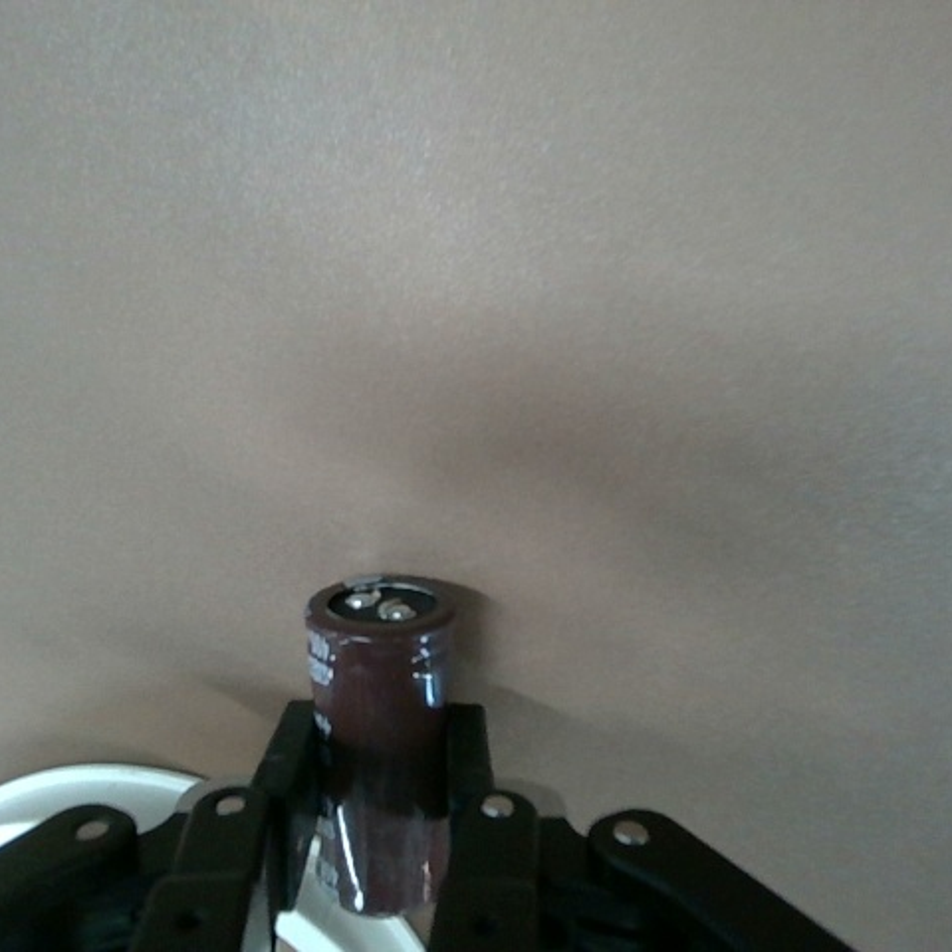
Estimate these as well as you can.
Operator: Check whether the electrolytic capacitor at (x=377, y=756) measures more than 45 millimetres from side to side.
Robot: Nope
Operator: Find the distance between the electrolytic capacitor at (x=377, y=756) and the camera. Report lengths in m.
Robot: 0.143 metres
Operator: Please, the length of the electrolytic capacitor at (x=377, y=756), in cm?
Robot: 6.6 centimetres
